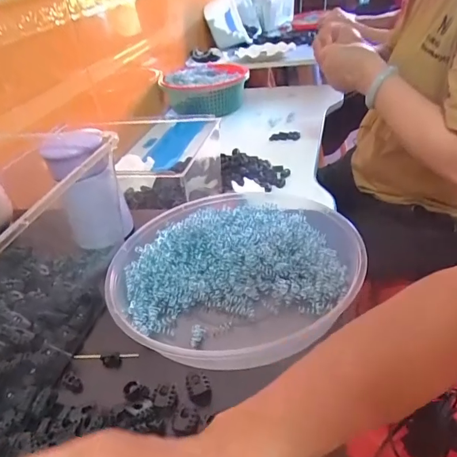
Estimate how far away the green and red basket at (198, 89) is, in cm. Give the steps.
Edge pixels: (158, 81), (246, 81)
Physical size ≈ 24.2 cm
Size in the image = 246 - 158 = 88 px
Focal length ≈ 420 px
Distance from the camera = focal length × physical size / size in the image = 420 × 24.2 / 88 = 115.5 cm
